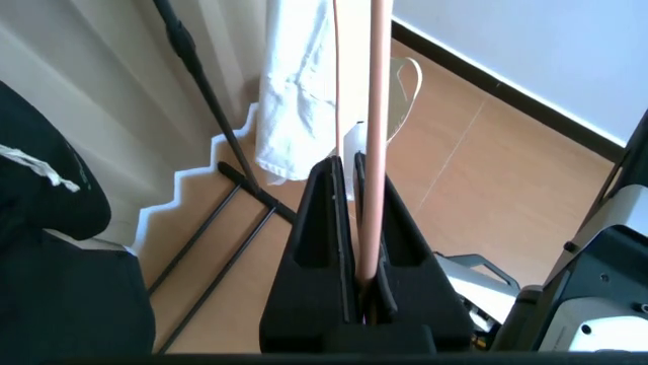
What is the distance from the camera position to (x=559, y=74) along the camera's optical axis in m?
1.225

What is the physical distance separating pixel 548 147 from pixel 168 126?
1.458 metres

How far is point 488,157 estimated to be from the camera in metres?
1.364

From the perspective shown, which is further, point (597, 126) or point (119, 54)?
point (597, 126)

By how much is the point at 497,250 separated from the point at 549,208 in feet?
0.936

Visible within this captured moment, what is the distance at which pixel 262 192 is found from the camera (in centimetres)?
125.6

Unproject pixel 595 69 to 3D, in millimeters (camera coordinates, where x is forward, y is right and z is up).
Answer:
(1130, 946, 383)

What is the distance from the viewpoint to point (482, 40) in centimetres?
131.2

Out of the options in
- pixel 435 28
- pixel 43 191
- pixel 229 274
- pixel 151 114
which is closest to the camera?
pixel 43 191

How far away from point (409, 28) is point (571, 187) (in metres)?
0.939

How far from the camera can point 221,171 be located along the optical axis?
1.300 meters

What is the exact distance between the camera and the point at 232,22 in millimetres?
1001

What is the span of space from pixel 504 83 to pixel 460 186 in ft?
1.583

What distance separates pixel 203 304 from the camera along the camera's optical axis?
114.5cm

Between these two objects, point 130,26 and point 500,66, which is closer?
point 130,26

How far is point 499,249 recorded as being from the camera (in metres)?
1.228

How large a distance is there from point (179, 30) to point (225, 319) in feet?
3.116

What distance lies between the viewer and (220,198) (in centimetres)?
127.7

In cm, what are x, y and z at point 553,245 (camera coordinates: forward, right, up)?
(122.9, 87.2, -23.9)

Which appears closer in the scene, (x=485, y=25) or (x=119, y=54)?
(x=119, y=54)

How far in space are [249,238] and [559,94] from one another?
1.313 meters

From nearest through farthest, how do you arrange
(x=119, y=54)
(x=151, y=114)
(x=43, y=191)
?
(x=43, y=191) < (x=119, y=54) < (x=151, y=114)

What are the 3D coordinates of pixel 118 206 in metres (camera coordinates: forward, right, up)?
(1.066, -0.642, -0.079)
